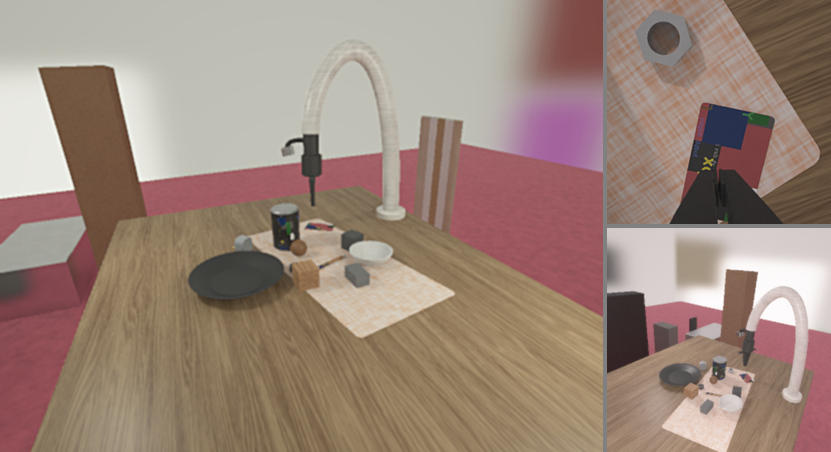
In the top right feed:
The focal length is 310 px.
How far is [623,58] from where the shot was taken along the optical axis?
214mm

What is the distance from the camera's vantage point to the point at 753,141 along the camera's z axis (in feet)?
0.75

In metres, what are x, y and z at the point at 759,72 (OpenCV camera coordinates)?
(0.028, -0.028, 0.220)

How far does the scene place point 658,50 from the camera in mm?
215

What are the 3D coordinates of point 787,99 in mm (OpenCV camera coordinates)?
(49, -9, 224)

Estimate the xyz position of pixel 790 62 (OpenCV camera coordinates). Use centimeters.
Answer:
(5.0, -3.4, 22.0)

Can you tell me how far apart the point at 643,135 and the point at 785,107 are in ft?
0.34

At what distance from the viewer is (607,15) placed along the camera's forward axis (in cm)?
20.9

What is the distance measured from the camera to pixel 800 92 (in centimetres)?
22.4

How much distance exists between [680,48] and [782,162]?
0.363 ft

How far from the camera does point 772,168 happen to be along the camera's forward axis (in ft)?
0.76

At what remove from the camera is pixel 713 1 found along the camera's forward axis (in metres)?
0.21

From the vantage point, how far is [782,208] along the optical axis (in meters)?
0.24

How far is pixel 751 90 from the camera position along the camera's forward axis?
22.2 centimetres
